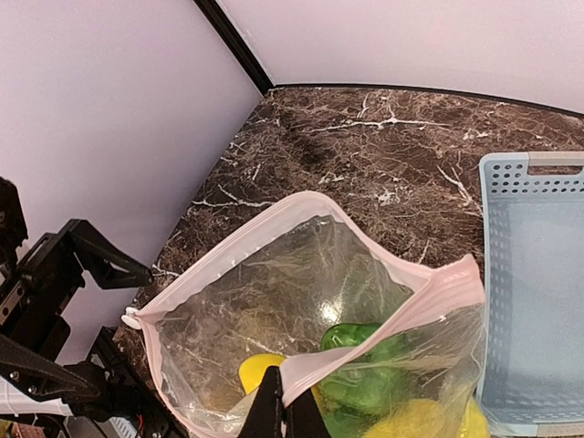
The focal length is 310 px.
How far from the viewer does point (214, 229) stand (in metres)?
0.578

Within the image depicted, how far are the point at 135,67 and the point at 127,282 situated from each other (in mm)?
493

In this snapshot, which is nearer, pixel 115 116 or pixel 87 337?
pixel 115 116

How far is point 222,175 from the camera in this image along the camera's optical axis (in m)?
0.649

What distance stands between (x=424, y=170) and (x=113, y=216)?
0.572 m

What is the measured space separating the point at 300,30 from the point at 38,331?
0.656m

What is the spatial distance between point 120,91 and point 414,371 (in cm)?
63.5

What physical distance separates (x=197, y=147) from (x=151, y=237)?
0.229 m

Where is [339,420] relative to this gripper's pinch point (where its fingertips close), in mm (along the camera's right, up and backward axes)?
(40, -93, -98)

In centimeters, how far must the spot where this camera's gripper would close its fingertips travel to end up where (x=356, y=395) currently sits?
13.2

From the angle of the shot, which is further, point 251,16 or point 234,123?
point 234,123

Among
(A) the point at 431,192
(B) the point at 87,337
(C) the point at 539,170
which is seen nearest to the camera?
(C) the point at 539,170

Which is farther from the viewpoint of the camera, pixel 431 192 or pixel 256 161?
pixel 256 161

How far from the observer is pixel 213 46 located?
0.648m

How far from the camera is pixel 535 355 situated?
0.806ft

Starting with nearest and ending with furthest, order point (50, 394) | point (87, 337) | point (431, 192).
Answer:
point (50, 394)
point (431, 192)
point (87, 337)

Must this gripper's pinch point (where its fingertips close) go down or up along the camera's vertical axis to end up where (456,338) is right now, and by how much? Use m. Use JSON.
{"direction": "down", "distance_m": 0.051}

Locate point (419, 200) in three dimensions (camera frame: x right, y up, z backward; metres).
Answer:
(0.192, 0.027, -0.415)

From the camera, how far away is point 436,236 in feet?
1.238

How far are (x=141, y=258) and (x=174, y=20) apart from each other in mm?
528

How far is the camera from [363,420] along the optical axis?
185 mm

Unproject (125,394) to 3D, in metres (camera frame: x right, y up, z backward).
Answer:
(-0.265, -0.294, -0.422)

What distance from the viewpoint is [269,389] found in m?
0.076

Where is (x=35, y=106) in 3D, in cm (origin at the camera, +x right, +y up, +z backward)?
(-43.0, 19.6, -39.8)

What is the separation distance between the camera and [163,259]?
23.95 inches

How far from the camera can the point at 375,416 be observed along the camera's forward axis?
18.3 cm

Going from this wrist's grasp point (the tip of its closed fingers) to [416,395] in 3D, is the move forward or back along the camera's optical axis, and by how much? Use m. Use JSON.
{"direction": "forward", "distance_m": 0.098}
